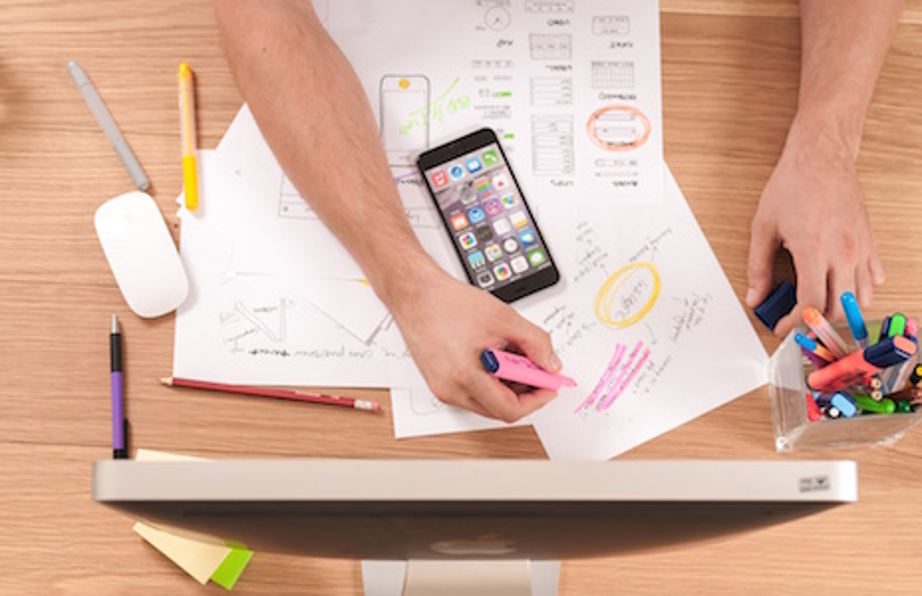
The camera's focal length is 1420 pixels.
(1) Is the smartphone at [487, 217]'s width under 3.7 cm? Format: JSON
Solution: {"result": false}
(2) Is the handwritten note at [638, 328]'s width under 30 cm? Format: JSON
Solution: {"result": true}
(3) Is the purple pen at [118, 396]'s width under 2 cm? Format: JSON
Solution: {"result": true}
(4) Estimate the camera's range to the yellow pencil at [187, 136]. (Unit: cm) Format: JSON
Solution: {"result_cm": 122.8}
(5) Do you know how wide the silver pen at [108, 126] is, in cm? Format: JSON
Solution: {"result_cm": 1.2}
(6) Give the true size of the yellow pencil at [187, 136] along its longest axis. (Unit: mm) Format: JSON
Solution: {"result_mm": 127}
